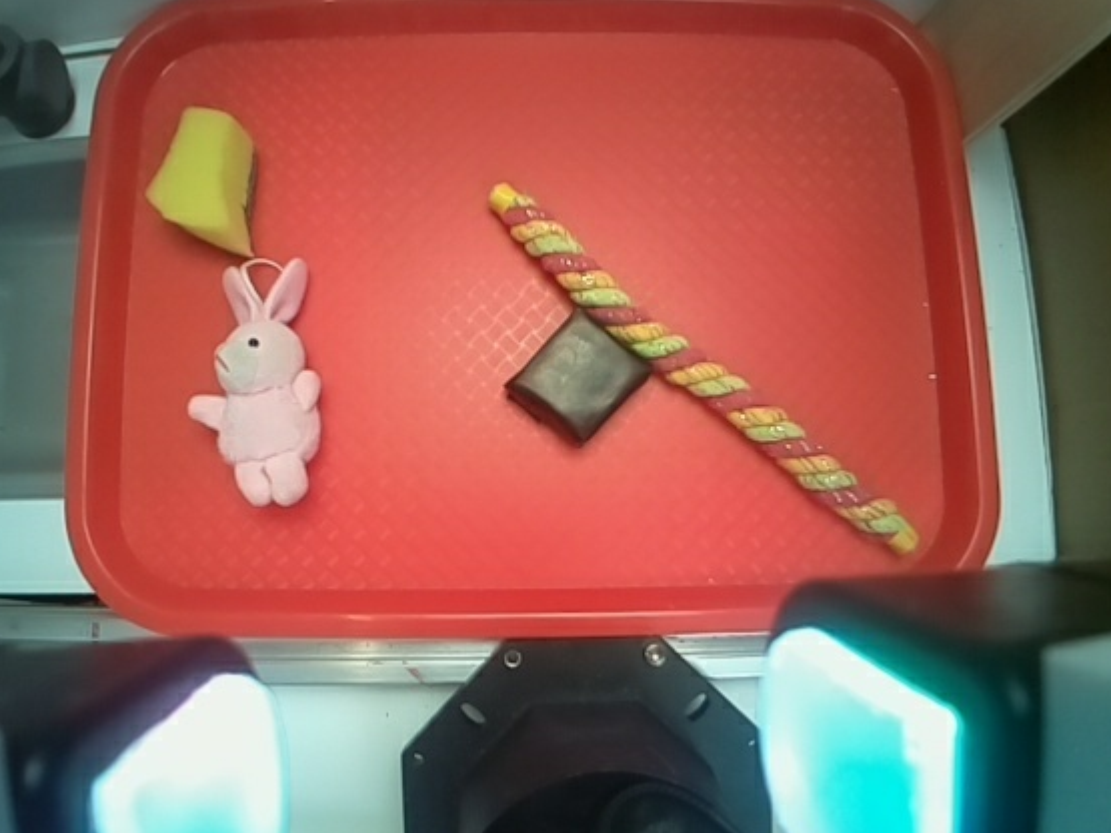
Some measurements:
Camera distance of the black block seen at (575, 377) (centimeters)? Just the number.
28.6
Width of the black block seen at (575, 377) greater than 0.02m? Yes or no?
Yes.
